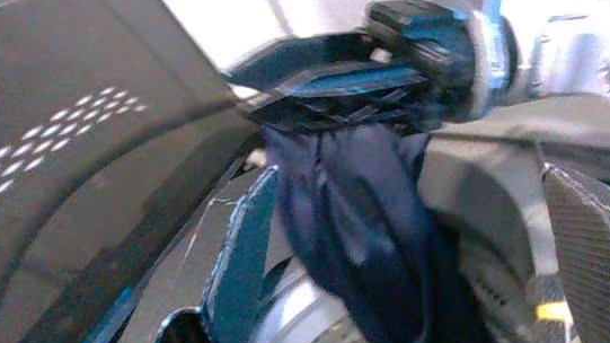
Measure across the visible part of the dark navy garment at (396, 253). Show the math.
Physical size ≈ 13.6 cm
Edges: (316, 283), (449, 235)
Size in the image = √((449 − 316)² + (283 − 235)²) = 141 px
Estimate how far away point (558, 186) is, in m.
0.101
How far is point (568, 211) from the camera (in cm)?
9.5
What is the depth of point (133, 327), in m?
0.064
